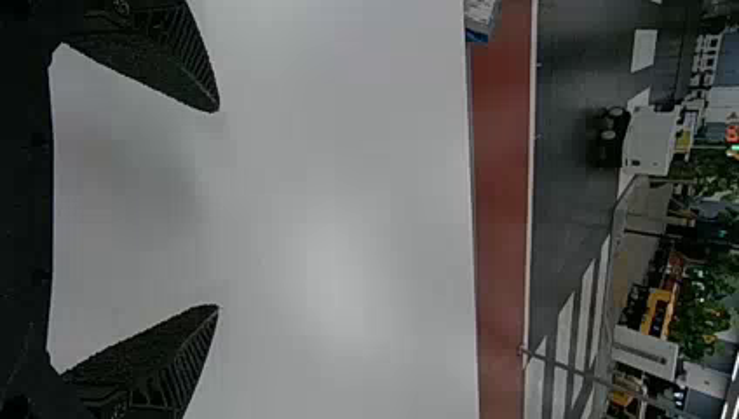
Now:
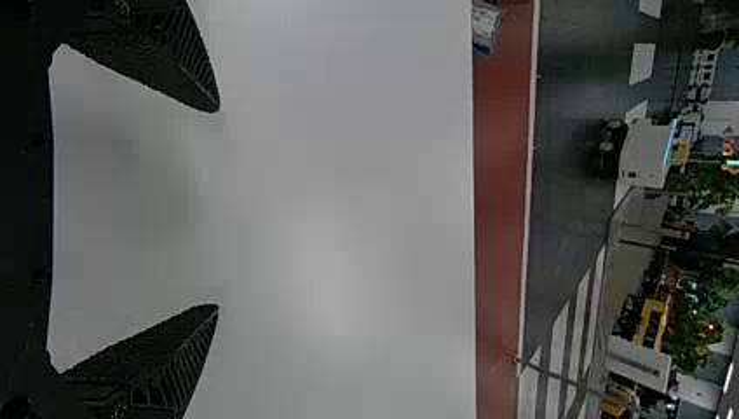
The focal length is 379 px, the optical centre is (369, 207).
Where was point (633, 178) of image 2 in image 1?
[637, 167]
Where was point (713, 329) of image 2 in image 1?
[720, 316]
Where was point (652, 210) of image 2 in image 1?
[657, 199]
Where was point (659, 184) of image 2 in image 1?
[663, 172]
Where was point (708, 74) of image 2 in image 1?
[711, 60]
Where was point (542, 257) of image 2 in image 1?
[546, 248]
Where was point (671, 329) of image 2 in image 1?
[678, 317]
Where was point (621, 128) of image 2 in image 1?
[623, 116]
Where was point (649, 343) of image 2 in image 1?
[655, 332]
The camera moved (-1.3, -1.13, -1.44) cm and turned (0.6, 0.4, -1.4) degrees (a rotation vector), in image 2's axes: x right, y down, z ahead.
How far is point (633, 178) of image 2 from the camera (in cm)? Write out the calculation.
Match in image 1: (637, 167)
Lens distortion: small
Without the rotation = (637, 167) rotated by (-0.6, -0.4, 1.4) degrees = (634, 178)
Shift in x = 634 − 633 = 1 px, too small to triangulate
Depth by eye ≈ 405.5 cm
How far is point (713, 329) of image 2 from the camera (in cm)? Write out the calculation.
Match in image 1: (720, 316)
Lens distortion: small
Without the rotation = (720, 316) rotated by (-0.6, -0.4, 1.4) degrees = (713, 328)
Shift in y = 328 − 329 = -1 px, too small to triangulate
Depth by eye ≈ 764.8 cm
